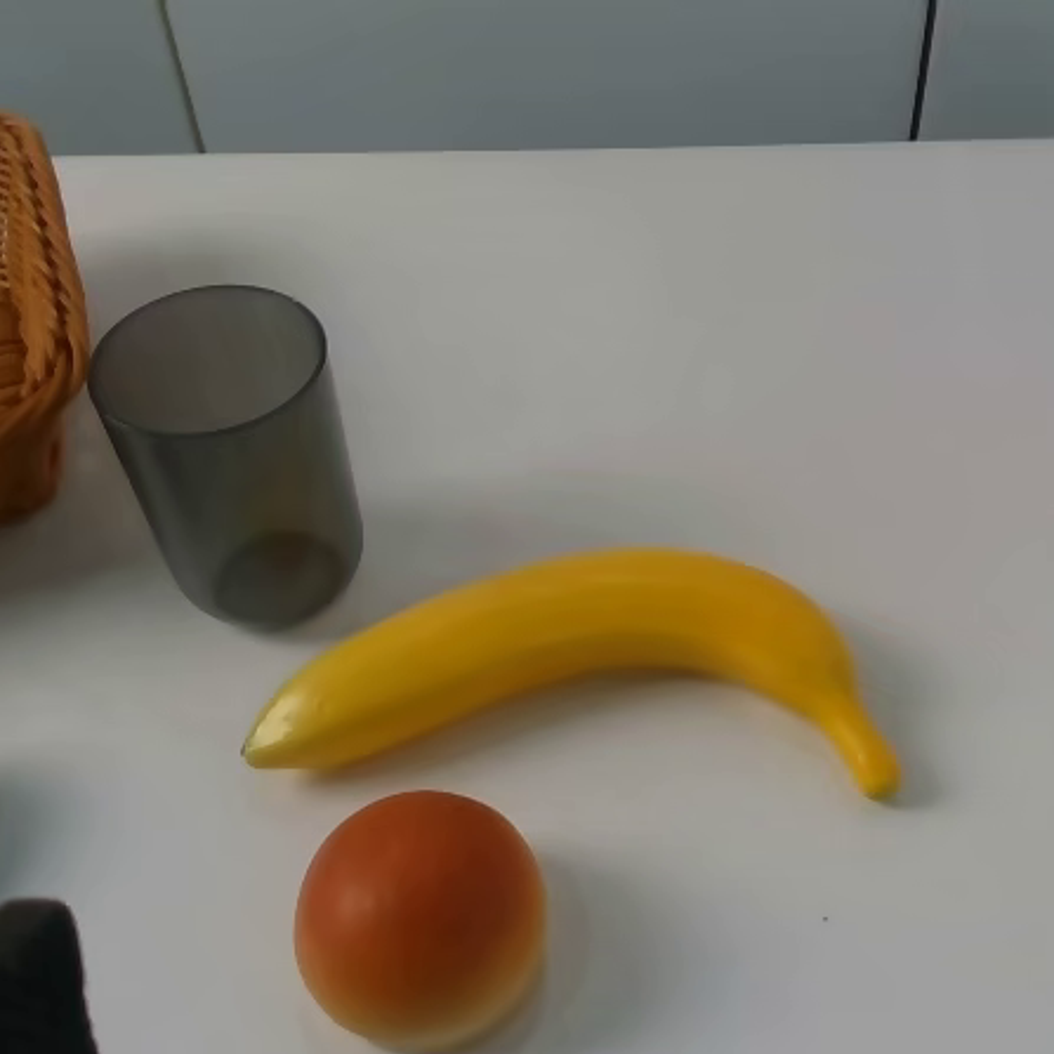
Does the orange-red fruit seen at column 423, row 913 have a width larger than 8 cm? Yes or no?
No.
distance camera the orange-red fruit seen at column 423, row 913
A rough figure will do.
Approximately 35 cm.
